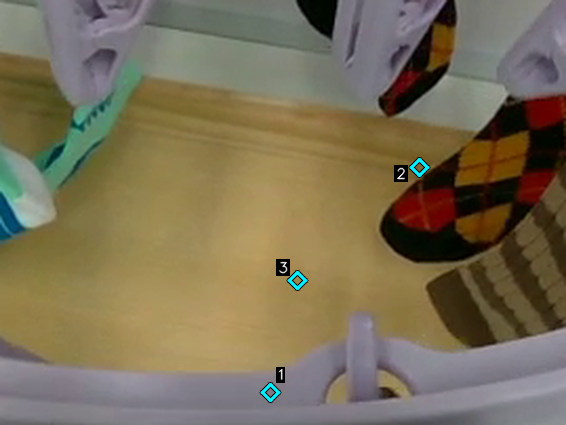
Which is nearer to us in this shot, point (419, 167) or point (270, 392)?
Point (270, 392).
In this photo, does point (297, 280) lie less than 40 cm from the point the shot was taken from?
No.
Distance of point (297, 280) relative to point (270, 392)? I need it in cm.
Roughly 46.2 cm.
